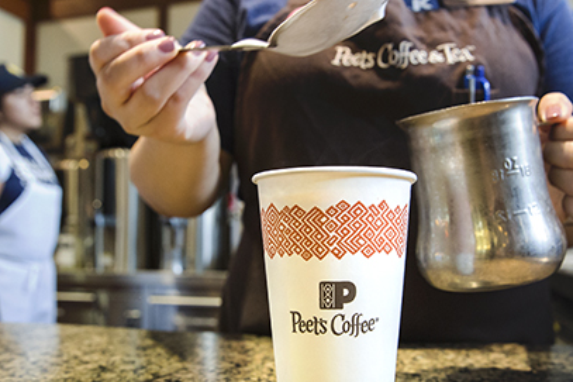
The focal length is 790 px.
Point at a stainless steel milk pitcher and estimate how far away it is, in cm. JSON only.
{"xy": [483, 196], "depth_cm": 56.5}
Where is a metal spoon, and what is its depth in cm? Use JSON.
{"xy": [327, 14], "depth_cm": 57.3}
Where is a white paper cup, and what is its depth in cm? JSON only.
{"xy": [334, 293], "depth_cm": 46.0}
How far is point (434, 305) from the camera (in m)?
0.747
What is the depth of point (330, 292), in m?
0.460
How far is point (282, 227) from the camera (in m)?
0.474
